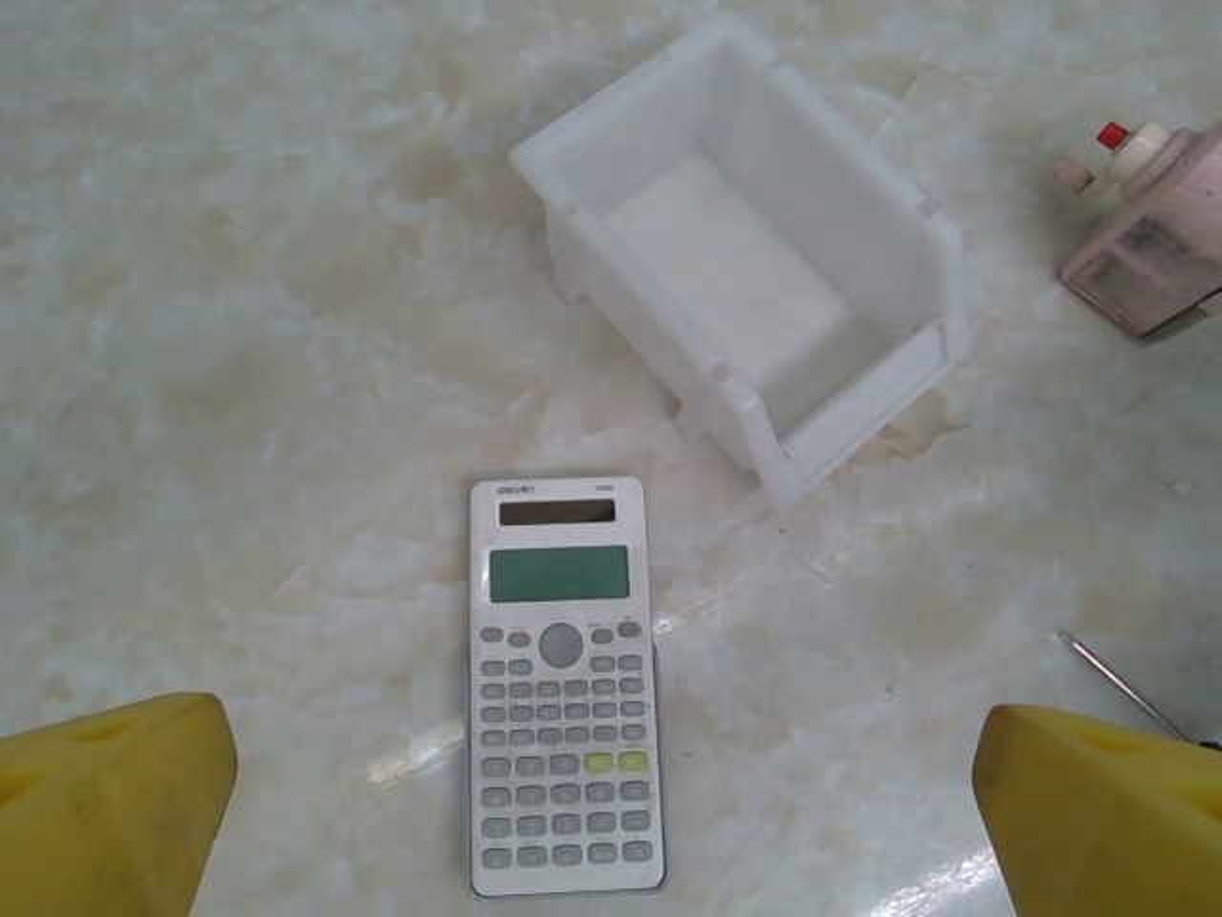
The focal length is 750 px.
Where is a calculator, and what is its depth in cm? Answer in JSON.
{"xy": [562, 696], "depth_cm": 31.3}
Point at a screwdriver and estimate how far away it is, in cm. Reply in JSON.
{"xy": [1072, 640], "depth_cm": 33.8}
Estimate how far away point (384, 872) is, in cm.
30.8
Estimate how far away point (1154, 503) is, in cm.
35.5
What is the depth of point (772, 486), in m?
0.308
